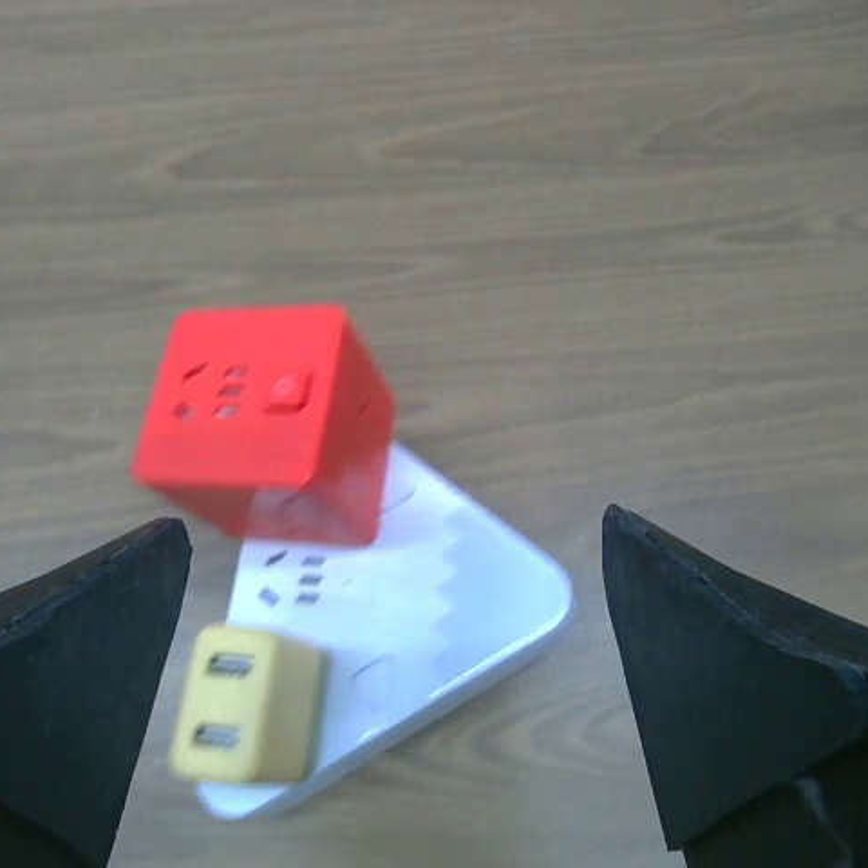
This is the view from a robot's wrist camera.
> Is the arm more likely to bump nearby things while moving the plug located at x=246, y=722 than while moving the red cube socket located at x=266, y=433?
no
> From the viewpoint of someone looking out from the camera, is the red cube socket located at x=266, y=433 on their left or right?
left
> Name the side of the red cube socket located at x=266, y=433 where the white power strip located at x=424, y=615 isn't, right or left.
left
> If you need the shorter item, which of the plug located at x=246, y=722 or the red cube socket located at x=266, y=433 should you not choose?
the red cube socket
> Would pushing the plug located at x=246, y=722 away from the white power strip located at x=424, y=615 send it rightward in this image?
no
> Cropping away the upper part of the picture bit by bit, which of the white power strip located at x=424, y=615 or the red cube socket located at x=266, y=433 is the last to remain?
the white power strip
